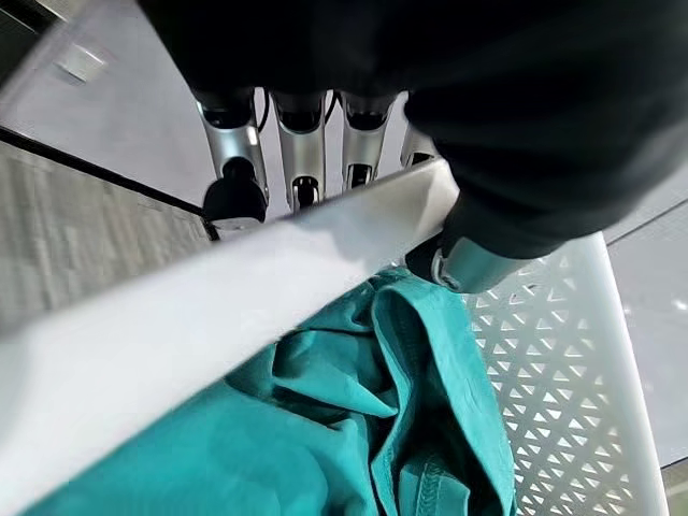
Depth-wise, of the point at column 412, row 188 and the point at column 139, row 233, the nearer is the point at column 412, row 188.
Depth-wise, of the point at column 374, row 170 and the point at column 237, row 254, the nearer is the point at column 237, row 254.
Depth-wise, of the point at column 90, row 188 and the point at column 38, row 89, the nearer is the point at column 38, row 89.
